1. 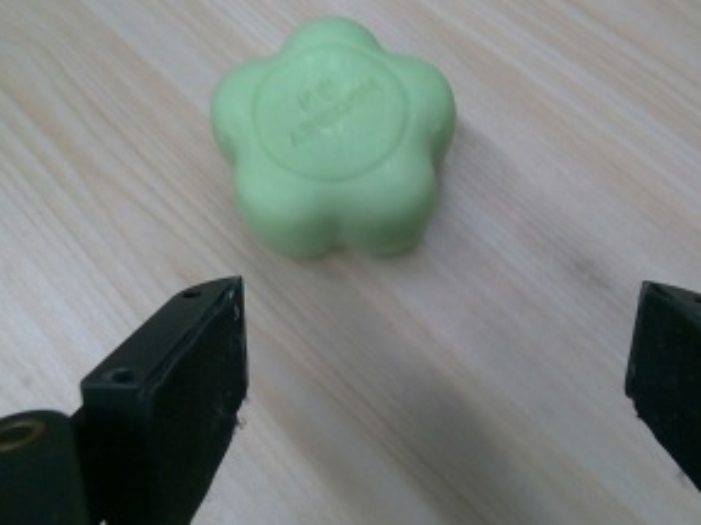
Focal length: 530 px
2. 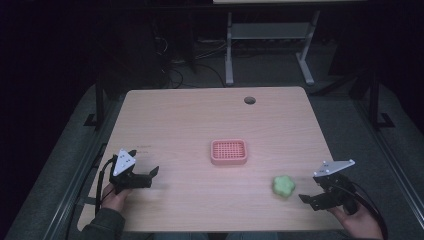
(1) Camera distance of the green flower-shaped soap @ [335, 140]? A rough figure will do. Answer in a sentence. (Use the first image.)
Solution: The green flower-shaped soap @ [335, 140] lies at roughly 13 centimetres from the camera.
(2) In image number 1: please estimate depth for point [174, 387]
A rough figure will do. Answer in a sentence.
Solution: The camera sees point [174, 387] at a depth of 7 centimetres.
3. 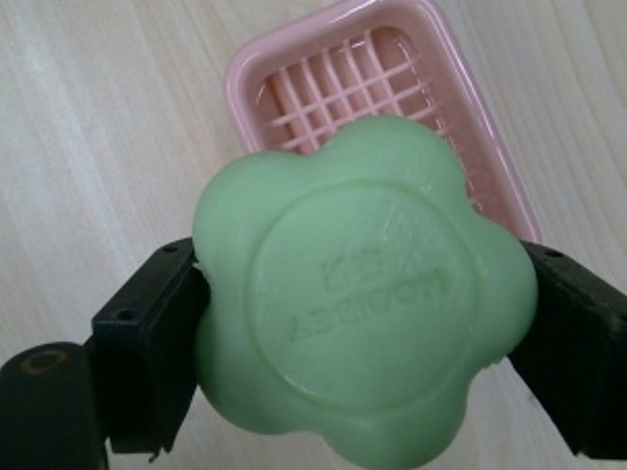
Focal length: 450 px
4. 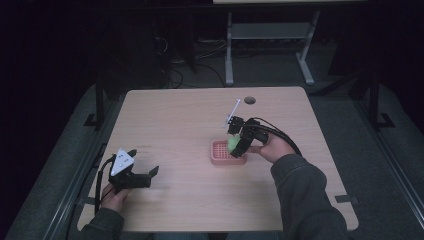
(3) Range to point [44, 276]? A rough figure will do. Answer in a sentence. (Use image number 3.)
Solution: Point [44, 276] appears at a camera distance of 19 centimetres.
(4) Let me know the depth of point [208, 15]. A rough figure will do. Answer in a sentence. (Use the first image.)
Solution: The picture puts point [208, 15] at a depth of 19 centimetres.
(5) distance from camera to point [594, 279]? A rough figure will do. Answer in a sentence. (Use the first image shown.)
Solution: Point [594, 279] is at a depth of 15 centimetres.
